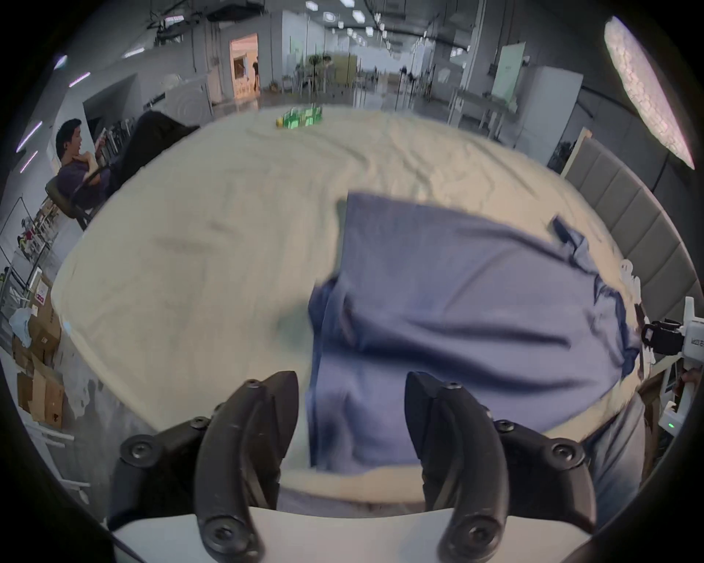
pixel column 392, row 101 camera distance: 3.545 meters
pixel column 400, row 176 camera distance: 0.337 meters
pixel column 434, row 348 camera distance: 0.166 meters
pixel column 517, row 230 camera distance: 0.276 meters
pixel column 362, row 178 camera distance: 0.321 meters
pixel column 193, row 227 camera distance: 0.241 meters
